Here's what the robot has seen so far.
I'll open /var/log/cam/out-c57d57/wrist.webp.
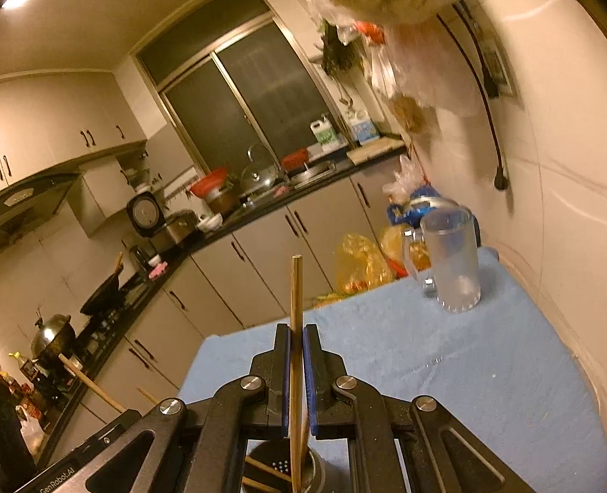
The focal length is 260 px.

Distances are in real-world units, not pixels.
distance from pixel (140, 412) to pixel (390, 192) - 1500 mm
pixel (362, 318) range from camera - 450 mm
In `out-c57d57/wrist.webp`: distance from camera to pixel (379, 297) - 476 mm
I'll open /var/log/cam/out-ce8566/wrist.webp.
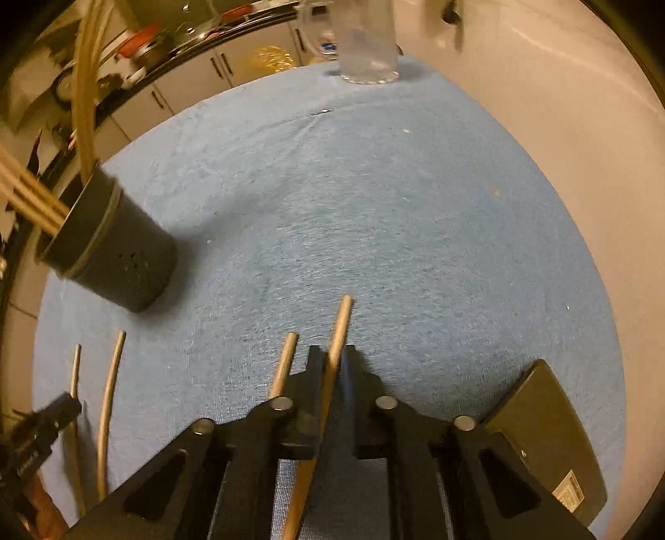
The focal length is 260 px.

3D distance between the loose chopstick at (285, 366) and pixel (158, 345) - 101 mm
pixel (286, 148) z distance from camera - 203 mm
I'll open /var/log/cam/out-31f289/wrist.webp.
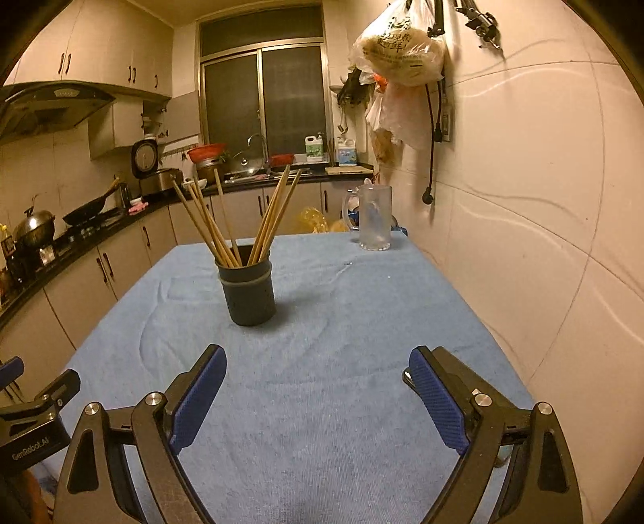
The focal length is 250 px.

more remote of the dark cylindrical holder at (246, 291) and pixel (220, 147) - pixel (220, 147)
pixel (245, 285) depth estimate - 324 mm
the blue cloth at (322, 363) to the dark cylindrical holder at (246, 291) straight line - 139 mm
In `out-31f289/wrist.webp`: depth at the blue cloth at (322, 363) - 294 mm
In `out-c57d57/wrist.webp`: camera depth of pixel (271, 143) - 1847 mm
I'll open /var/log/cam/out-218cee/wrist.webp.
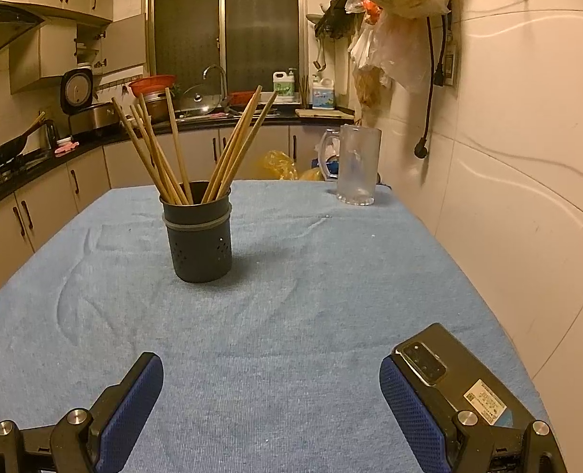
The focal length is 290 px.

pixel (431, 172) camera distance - 710 mm
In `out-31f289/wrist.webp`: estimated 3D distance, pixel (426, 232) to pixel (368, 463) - 791 mm
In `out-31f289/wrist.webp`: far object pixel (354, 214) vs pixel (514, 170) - pixel (354, 214)
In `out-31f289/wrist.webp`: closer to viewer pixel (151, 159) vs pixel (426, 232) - pixel (426, 232)
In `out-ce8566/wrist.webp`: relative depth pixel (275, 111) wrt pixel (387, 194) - 78 mm
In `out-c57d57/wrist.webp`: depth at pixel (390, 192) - 1127 mm
